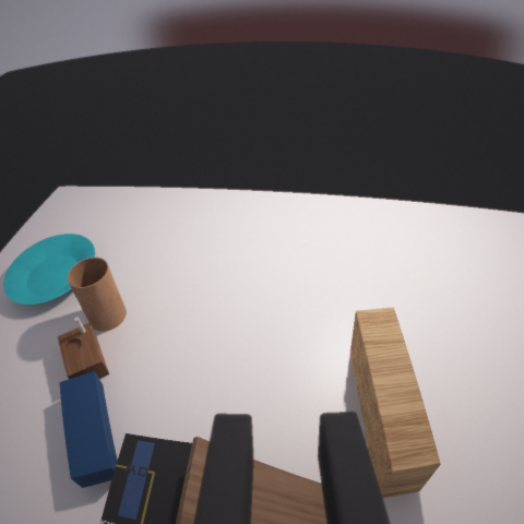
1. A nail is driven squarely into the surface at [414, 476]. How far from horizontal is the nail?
Around 0°.
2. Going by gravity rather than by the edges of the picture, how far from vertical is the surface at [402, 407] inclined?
Around 90°.
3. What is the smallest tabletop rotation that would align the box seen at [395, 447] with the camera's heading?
Around 2°.
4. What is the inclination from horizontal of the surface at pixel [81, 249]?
Around 28°.
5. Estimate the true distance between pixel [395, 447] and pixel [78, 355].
Around 36.2 centimeters.
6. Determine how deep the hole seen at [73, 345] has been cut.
Around 0.5 centimeters.
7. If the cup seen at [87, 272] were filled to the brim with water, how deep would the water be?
Around 7.8 centimeters.
